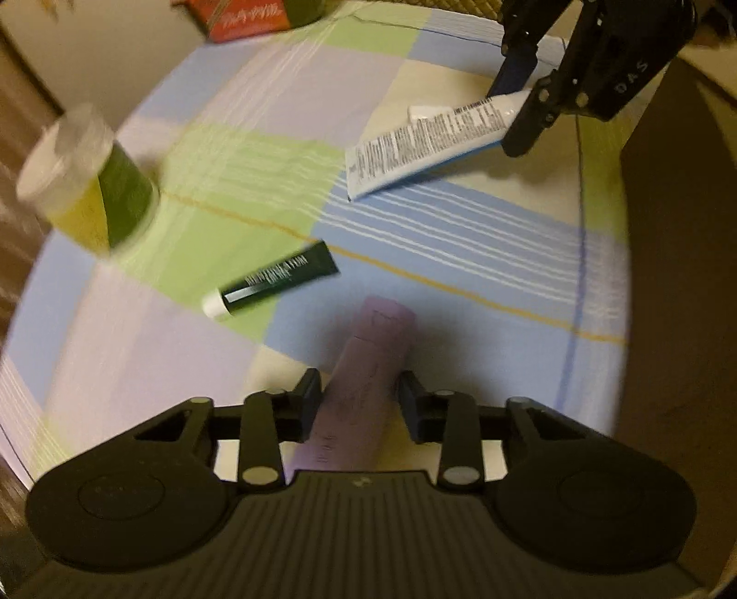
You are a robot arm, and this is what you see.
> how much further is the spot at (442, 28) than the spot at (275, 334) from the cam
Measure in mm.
102
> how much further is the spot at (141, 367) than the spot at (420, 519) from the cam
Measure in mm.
136
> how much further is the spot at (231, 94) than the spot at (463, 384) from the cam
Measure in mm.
102
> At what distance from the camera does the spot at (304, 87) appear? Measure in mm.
262
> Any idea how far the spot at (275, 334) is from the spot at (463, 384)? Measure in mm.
105
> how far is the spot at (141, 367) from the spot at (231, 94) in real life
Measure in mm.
253
